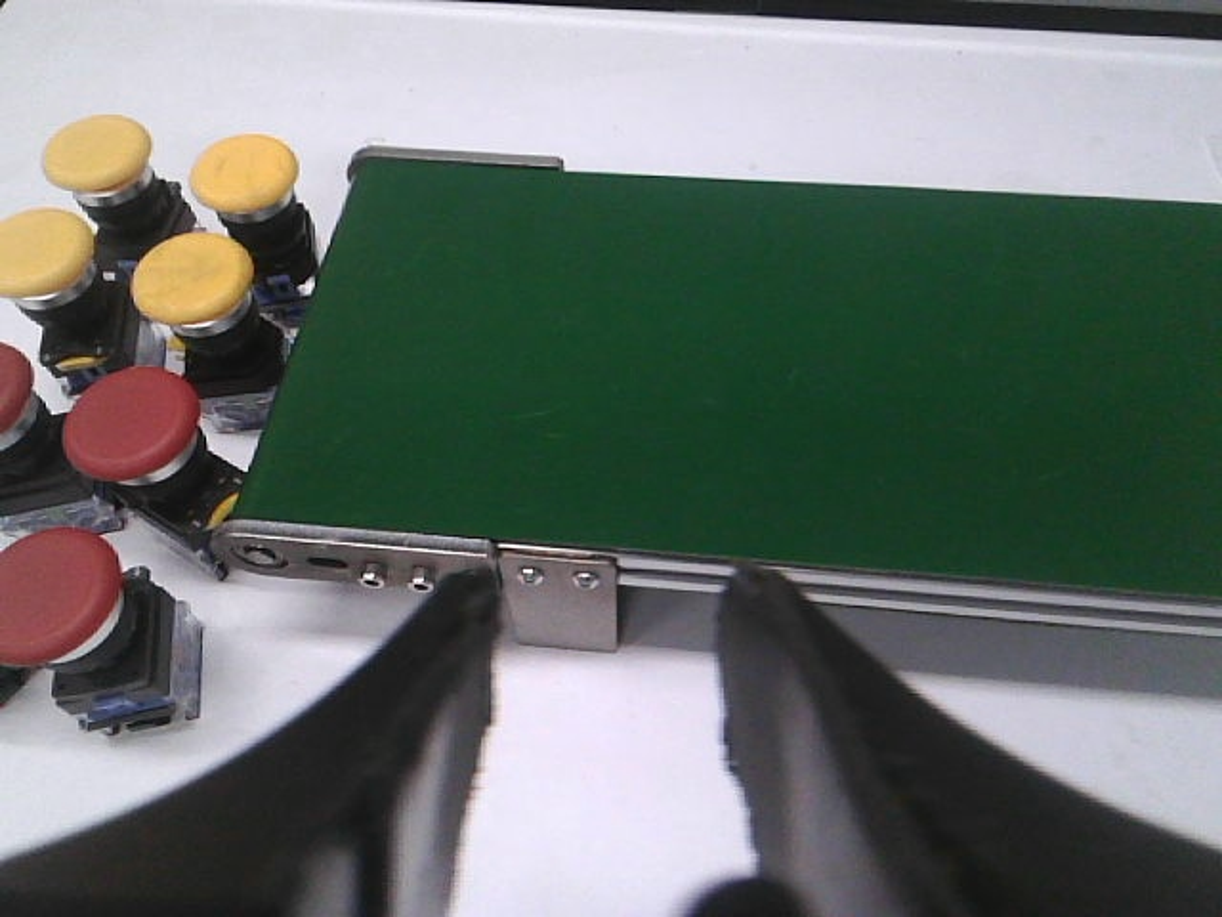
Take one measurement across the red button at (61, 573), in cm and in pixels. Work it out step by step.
Physical size ≈ 3.5 cm
Edges: (61, 528), (61, 656)
Apparent size = 656 − 528 = 128 px
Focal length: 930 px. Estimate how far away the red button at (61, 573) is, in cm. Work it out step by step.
Depth = focal length × physical size ÷ apparent size = 930 × 3.5 ÷ 128 = 25.4 cm
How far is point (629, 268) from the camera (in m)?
0.315
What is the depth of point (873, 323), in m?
0.300
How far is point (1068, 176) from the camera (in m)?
0.434
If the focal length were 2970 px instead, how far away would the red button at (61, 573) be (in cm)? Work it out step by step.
Depth = focal length × physical size ÷ apparent size = 2970 × 3.5 ÷ 128 = 81.2 cm
